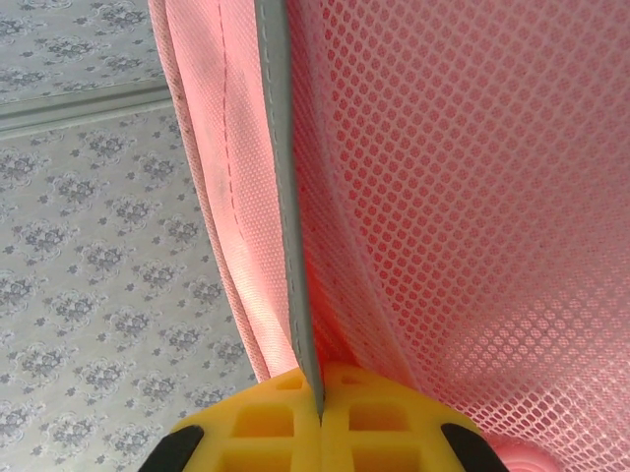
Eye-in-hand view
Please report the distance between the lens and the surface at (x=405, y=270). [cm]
Maybe 10.1 centimetres.
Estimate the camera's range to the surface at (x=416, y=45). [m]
That's 0.087 metres.
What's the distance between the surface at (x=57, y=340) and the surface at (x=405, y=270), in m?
Around 0.650 metres, point to point.
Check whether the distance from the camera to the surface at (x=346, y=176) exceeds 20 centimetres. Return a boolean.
False
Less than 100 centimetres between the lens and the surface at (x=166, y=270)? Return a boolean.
True
